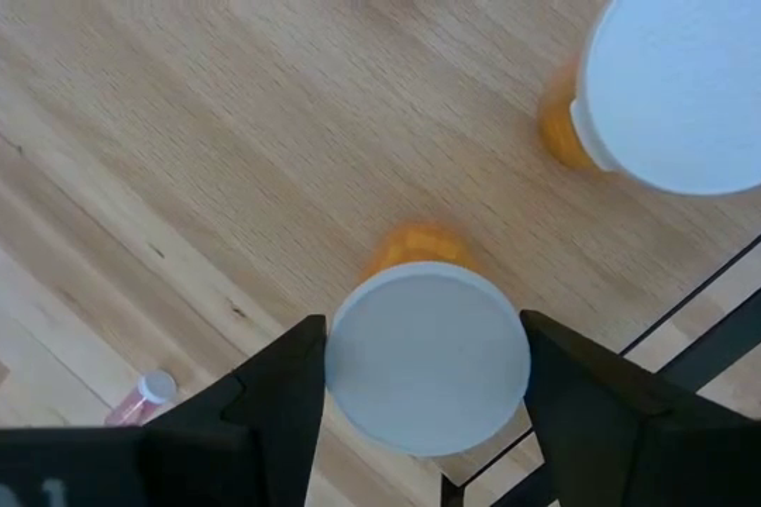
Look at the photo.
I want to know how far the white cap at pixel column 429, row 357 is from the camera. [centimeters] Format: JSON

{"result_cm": 9.2}

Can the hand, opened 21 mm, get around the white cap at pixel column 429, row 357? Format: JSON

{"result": false}

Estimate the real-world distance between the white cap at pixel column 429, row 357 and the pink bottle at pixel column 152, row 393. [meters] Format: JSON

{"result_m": 0.316}

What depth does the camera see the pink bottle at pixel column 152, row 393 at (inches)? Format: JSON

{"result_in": 13.4}

